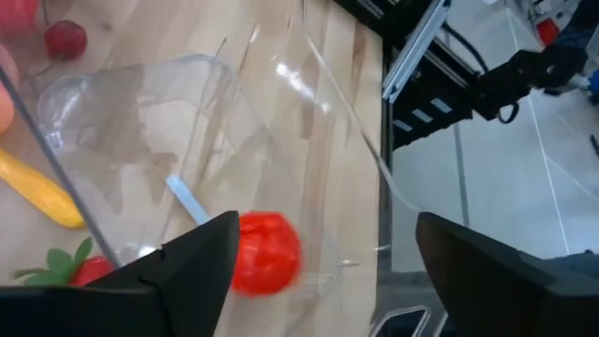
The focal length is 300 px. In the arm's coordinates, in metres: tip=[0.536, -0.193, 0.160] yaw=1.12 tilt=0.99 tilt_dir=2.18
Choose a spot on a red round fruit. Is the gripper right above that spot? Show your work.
Red round fruit: pixel (265, 253)
Spot straight below the gripper: (200, 271)
Offset right in the picture ≈ 0.020 m
Offset up in the picture ≈ 0.006 m
Picture right, in the arm's axes = (cos(yaw), sin(yaw)) = (cos(1.12), sin(1.12)) = (0.436, 0.900)
Picture up, in the arm's axes = (-sin(yaw), cos(yaw)) = (-0.900, 0.436)
Move = offset right × picture right + offset up × picture up = 0.020 × (0.436, 0.900) + 0.006 × (-0.900, 0.436) = (0.003, 0.021) m
Target = tip + move = (0.536, -0.193) + (0.003, 0.021) = (0.539, -0.172) m
Length of the move = √(0.003² + 0.021²) = 0.021 m
Lined up (within 0.02 m)? 0.021 ≥ 0.02, so no
